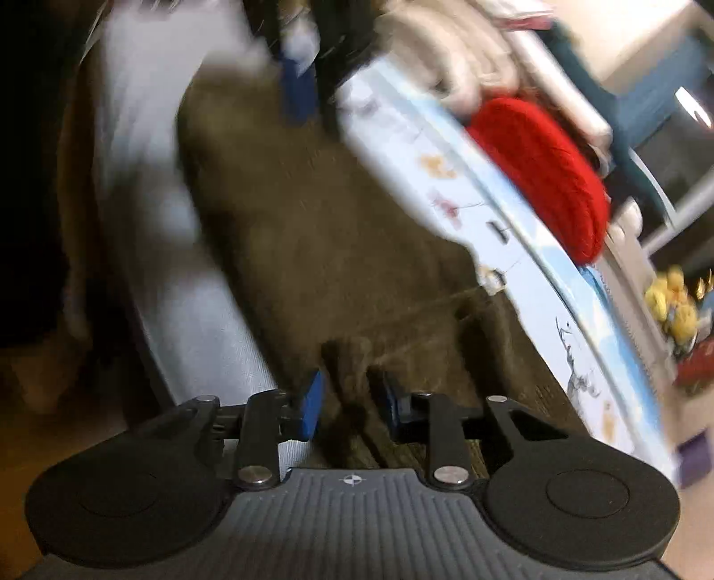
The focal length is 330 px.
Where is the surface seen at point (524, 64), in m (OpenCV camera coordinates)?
(0.556, -0.770, 0.785)

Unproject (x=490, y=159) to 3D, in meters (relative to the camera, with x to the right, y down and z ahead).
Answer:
(0.406, -0.419, 0.877)

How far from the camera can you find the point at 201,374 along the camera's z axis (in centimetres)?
16.2

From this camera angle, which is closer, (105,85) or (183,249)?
(183,249)

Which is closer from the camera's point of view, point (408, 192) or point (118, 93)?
point (118, 93)

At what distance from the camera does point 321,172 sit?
0.294m

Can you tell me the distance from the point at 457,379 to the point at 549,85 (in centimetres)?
106.1

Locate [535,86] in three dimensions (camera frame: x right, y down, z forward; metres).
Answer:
(0.591, -0.694, 0.808)

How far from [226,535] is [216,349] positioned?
145 millimetres

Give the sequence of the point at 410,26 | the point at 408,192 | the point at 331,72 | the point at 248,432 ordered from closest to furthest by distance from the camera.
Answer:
the point at 248,432 → the point at 331,72 → the point at 408,192 → the point at 410,26

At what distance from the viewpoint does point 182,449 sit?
60 mm

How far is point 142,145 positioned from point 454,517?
0.304 m

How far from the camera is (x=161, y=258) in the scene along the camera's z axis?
18.2 cm

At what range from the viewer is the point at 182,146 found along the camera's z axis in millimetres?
232

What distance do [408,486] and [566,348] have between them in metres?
0.549

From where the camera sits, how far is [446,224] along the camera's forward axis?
43.5cm

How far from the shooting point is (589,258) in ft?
2.740

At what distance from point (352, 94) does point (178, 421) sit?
63.4cm

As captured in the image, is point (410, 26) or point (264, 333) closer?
point (264, 333)

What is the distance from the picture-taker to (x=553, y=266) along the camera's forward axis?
658 mm

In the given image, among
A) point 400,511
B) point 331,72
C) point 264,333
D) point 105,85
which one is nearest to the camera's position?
point 400,511

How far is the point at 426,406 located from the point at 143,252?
18.3 cm

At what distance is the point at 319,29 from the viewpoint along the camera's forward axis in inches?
4.71
